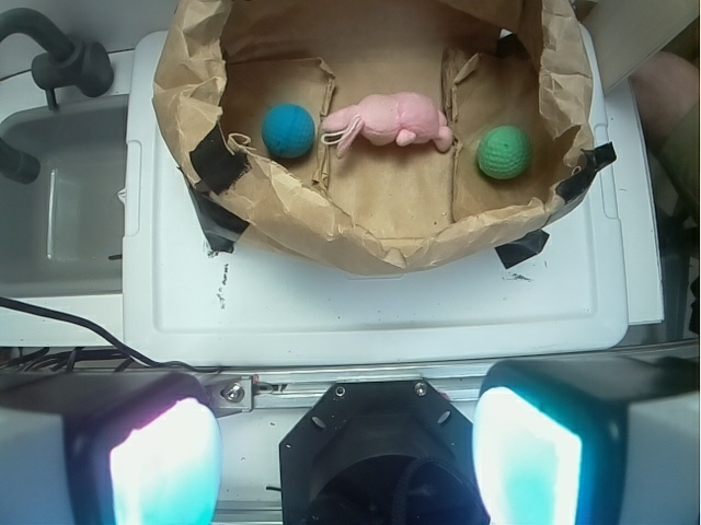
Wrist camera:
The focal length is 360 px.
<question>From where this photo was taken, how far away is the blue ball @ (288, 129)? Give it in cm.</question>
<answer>approx. 27 cm</answer>
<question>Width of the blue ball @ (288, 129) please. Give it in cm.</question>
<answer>approx. 4 cm</answer>
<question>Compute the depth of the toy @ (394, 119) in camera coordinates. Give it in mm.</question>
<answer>approx. 264 mm</answer>
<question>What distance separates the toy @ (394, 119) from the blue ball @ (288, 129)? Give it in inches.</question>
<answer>approx. 3 in</answer>
